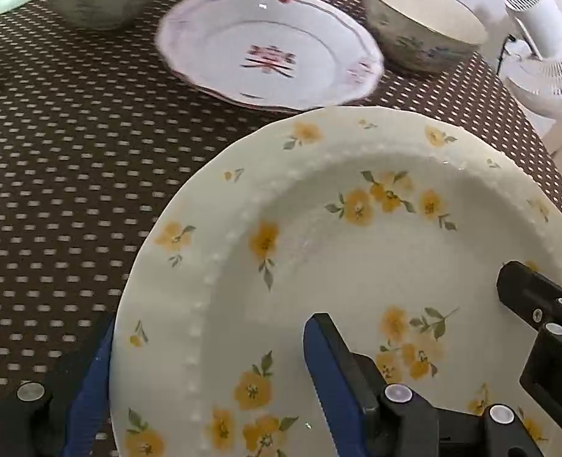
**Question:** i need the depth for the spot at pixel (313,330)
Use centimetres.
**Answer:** About 10.7 centimetres.

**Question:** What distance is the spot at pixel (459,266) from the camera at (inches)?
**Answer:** About 5.5 inches.

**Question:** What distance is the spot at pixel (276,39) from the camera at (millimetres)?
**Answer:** About 285 millimetres.

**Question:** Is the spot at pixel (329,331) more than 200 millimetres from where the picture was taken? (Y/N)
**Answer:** N.

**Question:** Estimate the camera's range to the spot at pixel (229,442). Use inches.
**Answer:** About 3.5 inches.

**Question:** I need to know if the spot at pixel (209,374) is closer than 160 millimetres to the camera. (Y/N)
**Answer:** Y.

